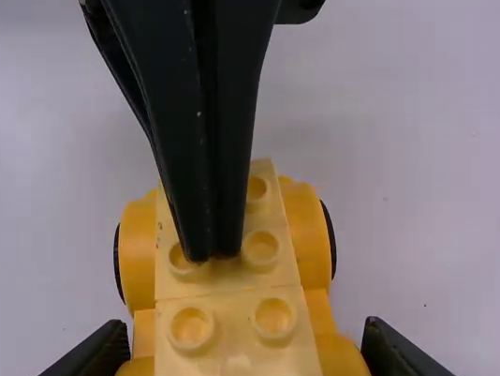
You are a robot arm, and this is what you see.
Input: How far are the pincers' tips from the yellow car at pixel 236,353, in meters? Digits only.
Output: 0.022
